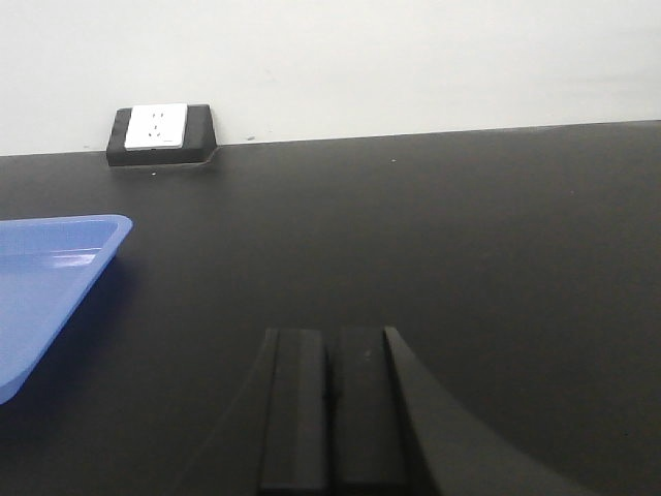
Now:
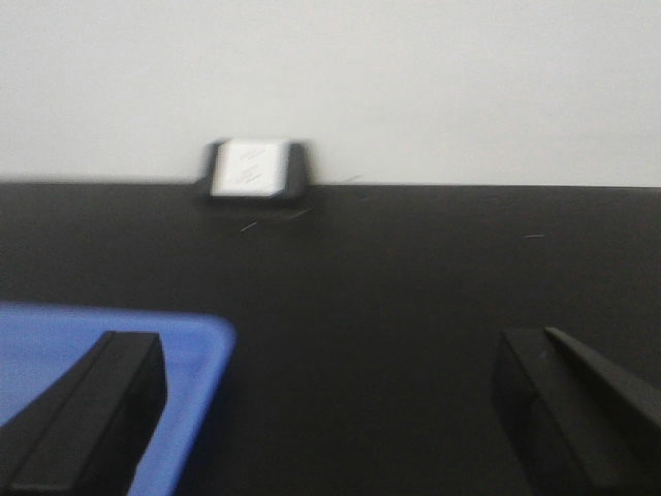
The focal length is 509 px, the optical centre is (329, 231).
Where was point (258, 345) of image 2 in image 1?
[166, 233]
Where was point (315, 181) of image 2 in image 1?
[220, 142]
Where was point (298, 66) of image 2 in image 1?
[198, 36]
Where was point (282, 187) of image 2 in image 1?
[186, 139]
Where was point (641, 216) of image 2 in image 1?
[483, 144]
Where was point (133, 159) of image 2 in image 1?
[47, 131]
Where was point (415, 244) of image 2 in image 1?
[305, 171]
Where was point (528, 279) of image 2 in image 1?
[392, 182]
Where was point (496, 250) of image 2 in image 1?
[369, 170]
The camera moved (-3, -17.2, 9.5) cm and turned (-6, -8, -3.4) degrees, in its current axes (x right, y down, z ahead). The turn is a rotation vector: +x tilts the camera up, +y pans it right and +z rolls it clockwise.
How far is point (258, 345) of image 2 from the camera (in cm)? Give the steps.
Same point in image 1: (166, 233)
Lens distortion: small
With the camera's turn undone = (166, 233) rotated by (6, 8, 3.4) degrees = (242, 173)
Shift in y = 173 - 345 = -172 px
Pixels from centre = 173 - 231 = -58 px
Depth = (focal length * move down - pixels from centre * move ahead) / shift = (509 * (-17.2) - (-58) * 9.5) / (-172) = (-8754.8 - (-551)) / (-172) = -8203.8 / (-172) = 47.7 cm
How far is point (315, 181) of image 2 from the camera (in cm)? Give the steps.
Same point in image 1: (220, 142)
Lens distortion: small
With the camera's turn undone = (220, 142) rotated by (6, 8, 3.4) degrees = (298, 84)
Shift in y = 84 - 181 = -97 px
Pixels from centre = 84 - 231 = -147 px
Depth = (focal length * move down - pixels from centre * move ahead) / shift = (509 * (-17.2) - (-147) * 9.5) / (-97) = (-8754.8 - (-1396.5)) / (-97) = -7358.3 / (-97) = 75.9 cm
